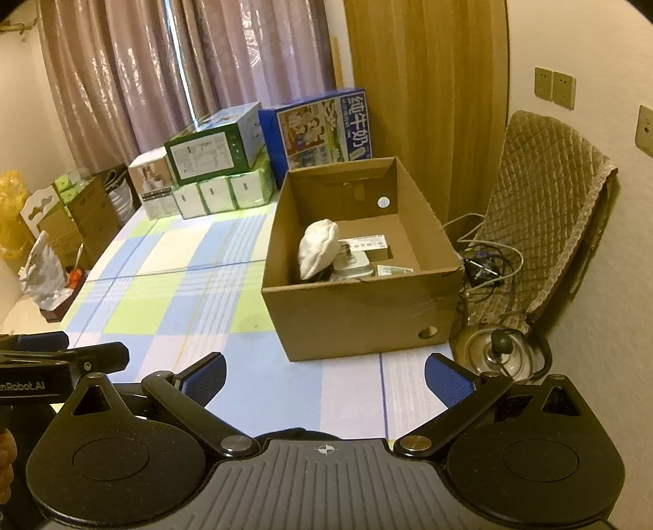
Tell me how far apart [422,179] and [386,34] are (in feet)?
1.593

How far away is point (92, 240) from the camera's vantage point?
1.170 meters

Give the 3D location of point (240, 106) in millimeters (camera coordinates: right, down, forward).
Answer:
(-243, -504, 752)

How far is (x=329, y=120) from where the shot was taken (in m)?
0.682

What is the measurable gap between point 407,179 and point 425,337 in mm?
263

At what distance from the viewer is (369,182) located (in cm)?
56.6

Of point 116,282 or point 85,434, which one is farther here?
point 116,282

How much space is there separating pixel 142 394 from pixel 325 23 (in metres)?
1.690

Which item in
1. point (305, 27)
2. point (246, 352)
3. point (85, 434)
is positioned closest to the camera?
point (85, 434)

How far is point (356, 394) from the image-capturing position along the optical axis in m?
0.345

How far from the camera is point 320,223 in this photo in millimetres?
466

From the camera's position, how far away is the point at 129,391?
73 millimetres

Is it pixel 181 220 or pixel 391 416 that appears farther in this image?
pixel 181 220

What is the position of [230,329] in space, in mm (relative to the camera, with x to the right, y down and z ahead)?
(-146, 73, 450)

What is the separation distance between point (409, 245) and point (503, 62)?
730 mm

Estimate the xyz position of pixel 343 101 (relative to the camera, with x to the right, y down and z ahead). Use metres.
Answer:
(0.046, -0.454, 0.674)

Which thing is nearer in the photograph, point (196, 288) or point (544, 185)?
point (196, 288)

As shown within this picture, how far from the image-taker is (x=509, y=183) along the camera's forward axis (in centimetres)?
75.5

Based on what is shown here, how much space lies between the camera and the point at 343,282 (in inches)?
11.86

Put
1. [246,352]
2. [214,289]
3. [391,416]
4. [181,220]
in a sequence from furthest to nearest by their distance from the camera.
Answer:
[181,220], [214,289], [246,352], [391,416]

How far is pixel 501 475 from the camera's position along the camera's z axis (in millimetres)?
42

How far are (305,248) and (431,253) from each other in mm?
179

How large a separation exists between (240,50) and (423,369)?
5.444ft
